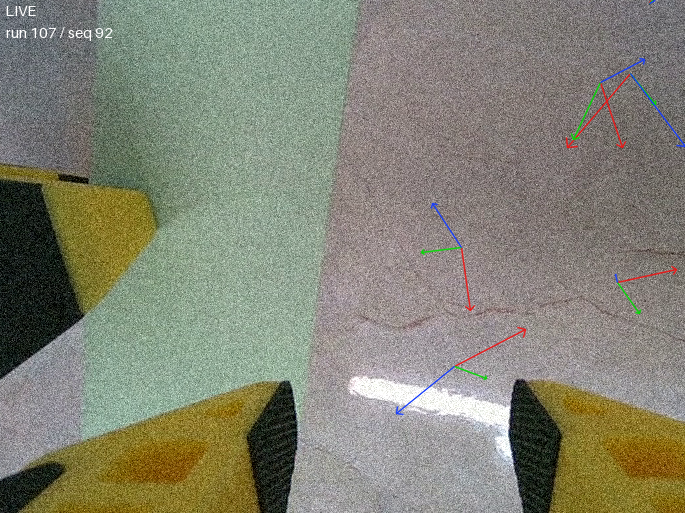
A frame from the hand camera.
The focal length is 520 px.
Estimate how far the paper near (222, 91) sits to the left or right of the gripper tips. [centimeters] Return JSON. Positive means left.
{"left_cm": 5.8}
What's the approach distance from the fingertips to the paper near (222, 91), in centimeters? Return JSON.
{"answer_cm": 10.2}
